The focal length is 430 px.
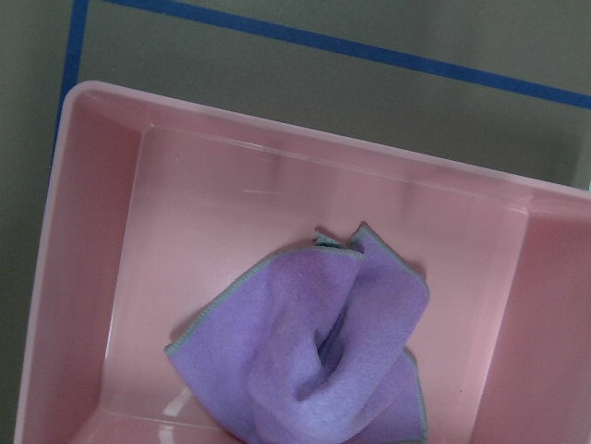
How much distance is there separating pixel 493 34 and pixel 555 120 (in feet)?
0.269

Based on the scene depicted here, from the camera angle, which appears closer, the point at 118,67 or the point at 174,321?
the point at 118,67

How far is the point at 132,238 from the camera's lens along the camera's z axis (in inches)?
12.29

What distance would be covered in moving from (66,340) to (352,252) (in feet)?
0.632

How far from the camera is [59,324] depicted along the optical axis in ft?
0.786

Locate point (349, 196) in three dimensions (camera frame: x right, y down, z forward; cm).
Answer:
(4.0, -1.8, 32.2)

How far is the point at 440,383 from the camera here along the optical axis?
34.5cm

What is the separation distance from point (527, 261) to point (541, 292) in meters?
0.028

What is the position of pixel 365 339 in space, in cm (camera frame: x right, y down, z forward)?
(4.5, 7.7, 27.9)

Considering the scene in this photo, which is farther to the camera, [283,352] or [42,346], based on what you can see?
[283,352]

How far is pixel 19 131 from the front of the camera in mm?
302

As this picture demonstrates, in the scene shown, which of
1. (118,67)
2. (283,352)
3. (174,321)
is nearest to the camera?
(283,352)

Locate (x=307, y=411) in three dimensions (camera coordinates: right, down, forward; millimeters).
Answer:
(7, 115, 258)

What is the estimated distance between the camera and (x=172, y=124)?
0.296 metres

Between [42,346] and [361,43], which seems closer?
[42,346]

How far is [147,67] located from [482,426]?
1.241 feet

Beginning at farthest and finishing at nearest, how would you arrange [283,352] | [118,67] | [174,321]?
[174,321], [118,67], [283,352]

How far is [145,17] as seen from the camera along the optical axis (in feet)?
0.982

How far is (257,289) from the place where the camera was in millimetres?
320

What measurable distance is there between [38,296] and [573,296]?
1.064 ft

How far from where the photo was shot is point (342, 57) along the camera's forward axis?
313 millimetres

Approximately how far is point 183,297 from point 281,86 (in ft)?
0.566

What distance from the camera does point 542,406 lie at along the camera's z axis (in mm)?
293
